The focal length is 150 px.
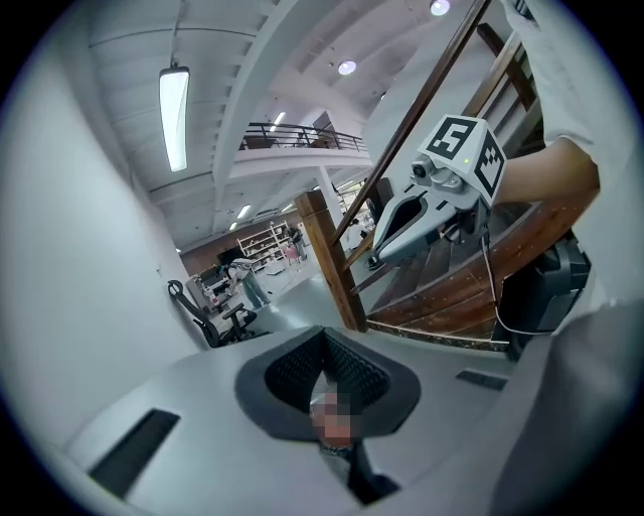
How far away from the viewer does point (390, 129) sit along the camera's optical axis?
58.53 inches

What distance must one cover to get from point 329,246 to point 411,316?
0.79 meters

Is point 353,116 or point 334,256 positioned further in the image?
point 353,116

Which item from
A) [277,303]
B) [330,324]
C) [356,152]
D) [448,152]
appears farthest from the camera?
[356,152]

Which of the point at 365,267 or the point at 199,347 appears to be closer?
the point at 199,347

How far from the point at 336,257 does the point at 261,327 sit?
175.1 cm

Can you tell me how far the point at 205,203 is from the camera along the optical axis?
10.290ft

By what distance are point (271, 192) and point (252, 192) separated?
634mm

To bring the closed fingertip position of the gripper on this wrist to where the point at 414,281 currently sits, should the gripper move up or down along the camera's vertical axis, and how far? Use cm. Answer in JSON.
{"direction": "down", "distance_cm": 16.1}

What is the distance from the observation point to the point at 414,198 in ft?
0.57

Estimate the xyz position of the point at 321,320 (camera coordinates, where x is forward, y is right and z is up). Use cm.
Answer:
(173.1, -1.0, -79.0)

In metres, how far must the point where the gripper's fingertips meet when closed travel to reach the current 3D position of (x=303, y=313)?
2.08

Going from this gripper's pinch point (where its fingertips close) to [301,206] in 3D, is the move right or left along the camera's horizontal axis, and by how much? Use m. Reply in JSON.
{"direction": "left", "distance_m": 0.155}

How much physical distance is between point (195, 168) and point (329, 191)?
116.97 inches

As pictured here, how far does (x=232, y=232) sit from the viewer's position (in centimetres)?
559.4

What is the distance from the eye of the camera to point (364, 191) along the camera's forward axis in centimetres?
73.7

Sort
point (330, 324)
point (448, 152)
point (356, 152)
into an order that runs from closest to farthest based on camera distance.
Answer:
point (448, 152) → point (330, 324) → point (356, 152)

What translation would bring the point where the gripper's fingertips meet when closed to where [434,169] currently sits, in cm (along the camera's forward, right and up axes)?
(3.6, 12.7, 15.6)

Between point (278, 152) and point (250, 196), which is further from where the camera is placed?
point (250, 196)

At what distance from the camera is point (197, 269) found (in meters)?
4.77

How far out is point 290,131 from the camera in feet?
10.98

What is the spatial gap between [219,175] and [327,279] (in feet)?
7.74

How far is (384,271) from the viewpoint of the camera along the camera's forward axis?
0.87 meters

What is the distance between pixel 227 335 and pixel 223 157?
215.4cm

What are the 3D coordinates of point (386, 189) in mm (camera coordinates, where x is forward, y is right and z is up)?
(1884, 875, 880)

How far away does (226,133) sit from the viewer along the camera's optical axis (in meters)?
1.23

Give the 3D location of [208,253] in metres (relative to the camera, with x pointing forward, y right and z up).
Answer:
(5.064, -4.354, 0.052)
